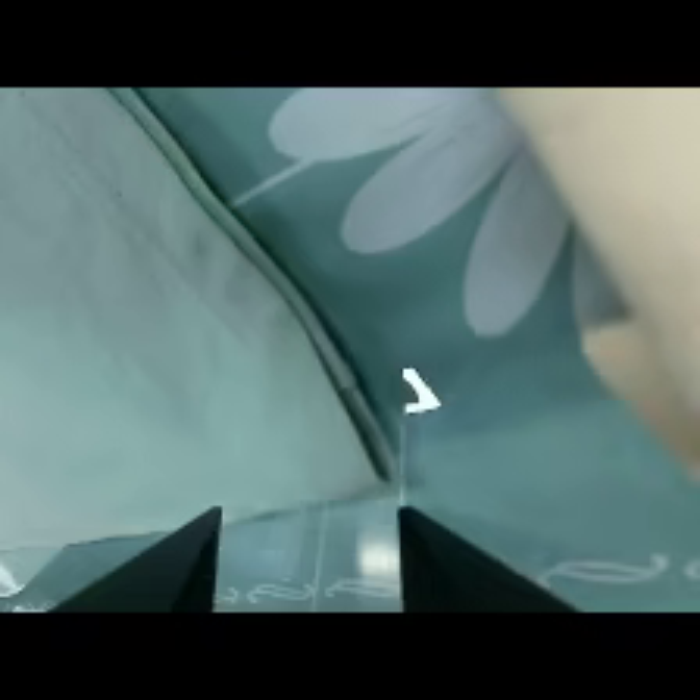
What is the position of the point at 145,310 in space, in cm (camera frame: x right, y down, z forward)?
(-4.2, -2.1, 19.1)

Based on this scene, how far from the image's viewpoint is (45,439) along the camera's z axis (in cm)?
25.4

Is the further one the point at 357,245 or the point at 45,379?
the point at 45,379

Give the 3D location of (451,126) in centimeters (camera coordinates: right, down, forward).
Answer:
(2.7, -4.8, 13.0)

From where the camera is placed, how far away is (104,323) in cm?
20.0

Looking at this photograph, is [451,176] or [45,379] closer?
[451,176]

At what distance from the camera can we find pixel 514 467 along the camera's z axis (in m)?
0.185

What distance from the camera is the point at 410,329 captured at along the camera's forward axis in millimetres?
165

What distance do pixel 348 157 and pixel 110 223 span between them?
0.065 metres

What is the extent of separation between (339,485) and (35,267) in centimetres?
10.6

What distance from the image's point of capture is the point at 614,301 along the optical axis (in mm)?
142

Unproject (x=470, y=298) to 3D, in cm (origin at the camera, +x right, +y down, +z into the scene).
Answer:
(3.6, -1.9, 15.4)

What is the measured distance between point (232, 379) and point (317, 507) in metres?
0.054

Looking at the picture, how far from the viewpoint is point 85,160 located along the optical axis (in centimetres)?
16.4

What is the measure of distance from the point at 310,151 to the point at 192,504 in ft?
0.472

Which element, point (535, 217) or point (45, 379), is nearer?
point (535, 217)

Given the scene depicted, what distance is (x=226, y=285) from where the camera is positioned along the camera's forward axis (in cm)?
17.5

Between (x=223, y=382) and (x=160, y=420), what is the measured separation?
33mm

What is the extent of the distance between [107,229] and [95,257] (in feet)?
0.037

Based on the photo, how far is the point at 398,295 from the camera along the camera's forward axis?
0.524 ft

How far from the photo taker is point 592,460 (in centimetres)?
17.4
